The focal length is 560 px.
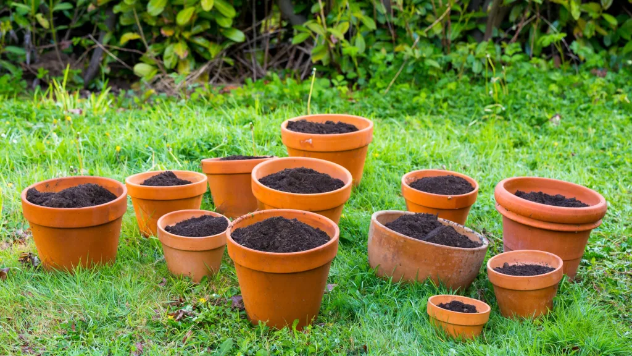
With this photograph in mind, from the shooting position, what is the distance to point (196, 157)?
3.86m

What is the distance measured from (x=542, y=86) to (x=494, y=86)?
470mm

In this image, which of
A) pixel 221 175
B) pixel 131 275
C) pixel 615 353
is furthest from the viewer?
pixel 221 175

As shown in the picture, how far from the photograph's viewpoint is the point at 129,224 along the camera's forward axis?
3.08 metres

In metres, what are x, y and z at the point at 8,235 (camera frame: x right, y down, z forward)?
(-1.67, 0.31, 3.03)

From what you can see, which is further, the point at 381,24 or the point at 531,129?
the point at 381,24

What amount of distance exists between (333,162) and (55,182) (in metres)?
1.51

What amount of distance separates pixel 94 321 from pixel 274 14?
4596 mm

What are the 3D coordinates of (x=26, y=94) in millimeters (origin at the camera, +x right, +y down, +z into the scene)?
(-2969, -852, 5738)

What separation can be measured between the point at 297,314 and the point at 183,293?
57 centimetres

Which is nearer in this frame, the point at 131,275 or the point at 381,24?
the point at 131,275

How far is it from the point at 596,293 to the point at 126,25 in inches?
205

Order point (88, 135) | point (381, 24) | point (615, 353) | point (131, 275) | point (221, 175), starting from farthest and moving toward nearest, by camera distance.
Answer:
point (381, 24)
point (88, 135)
point (221, 175)
point (131, 275)
point (615, 353)

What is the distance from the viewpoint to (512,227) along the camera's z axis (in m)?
2.72

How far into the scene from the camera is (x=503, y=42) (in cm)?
558

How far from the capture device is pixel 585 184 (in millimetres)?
3648

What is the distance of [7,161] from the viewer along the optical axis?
365 centimetres

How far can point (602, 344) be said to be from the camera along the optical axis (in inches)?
85.3

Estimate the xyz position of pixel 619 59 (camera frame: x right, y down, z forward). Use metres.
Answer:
(3.12, -1.22, 5.75)

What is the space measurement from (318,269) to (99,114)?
312 centimetres

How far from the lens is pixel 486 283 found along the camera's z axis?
2.69 m

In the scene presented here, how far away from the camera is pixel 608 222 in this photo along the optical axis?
326 centimetres

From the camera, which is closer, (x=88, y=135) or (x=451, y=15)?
(x=88, y=135)
